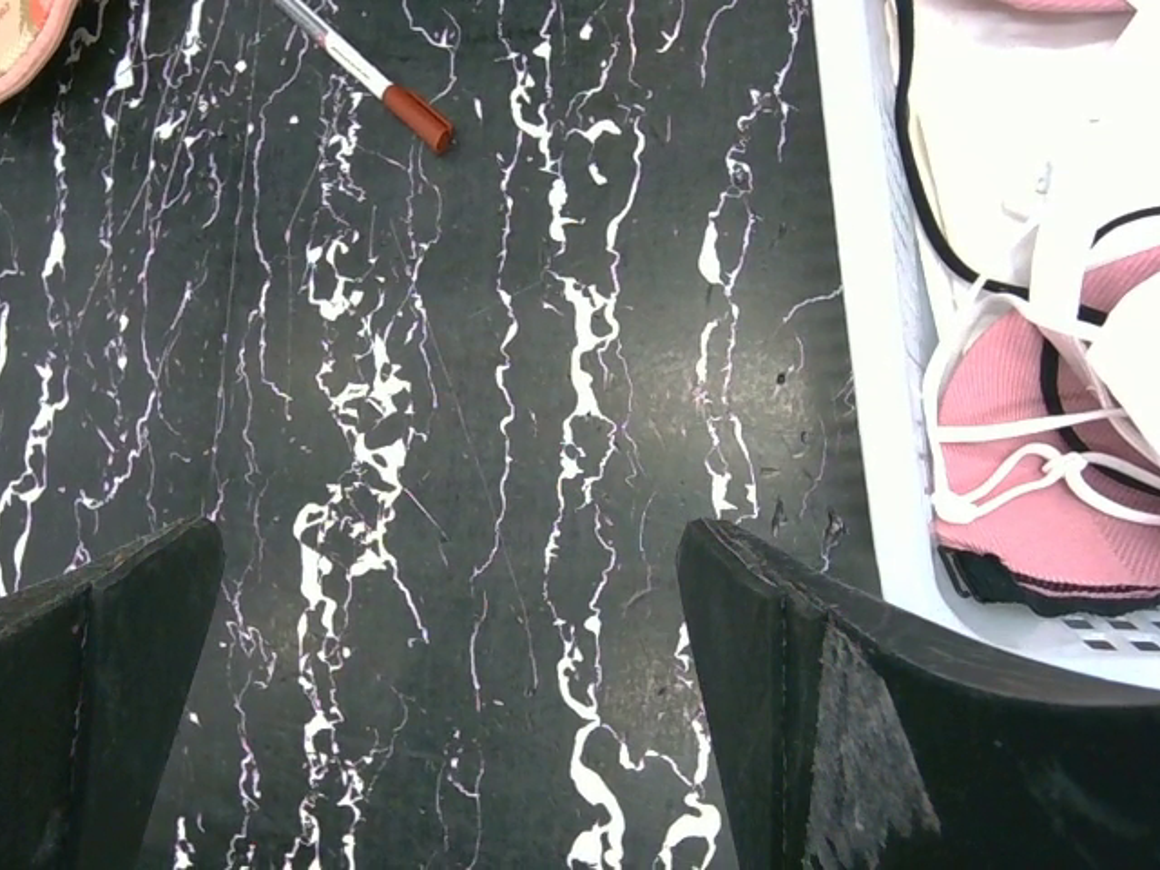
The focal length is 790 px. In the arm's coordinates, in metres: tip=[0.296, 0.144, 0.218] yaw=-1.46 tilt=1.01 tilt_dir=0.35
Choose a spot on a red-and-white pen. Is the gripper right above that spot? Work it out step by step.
Red-and-white pen: pixel (406, 104)
Where the gripper would land: (632, 521)
Offset right in the picture: about -0.099 m
Offset up in the picture: about 0.198 m
Picture right, in the arm's axes = (cos(yaw), sin(yaw)) = (cos(-1.46), sin(-1.46)) = (0.111, -0.994)
Picture up, in the arm's axes = (-sin(yaw), cos(yaw)) = (0.994, 0.111)
Move = offset right * picture right + offset up * picture up = -0.099 * (0.111, -0.994) + 0.198 * (0.994, 0.111) = (0.186, 0.120) m
Target = tip + move = (0.296, 0.144) + (0.186, 0.120) = (0.482, 0.264) m
Distance to move = sqrt(0.186^2 + 0.120^2) = 0.221 m
Lined up (within 0.02 m)? 0.221 >= 0.02, so no
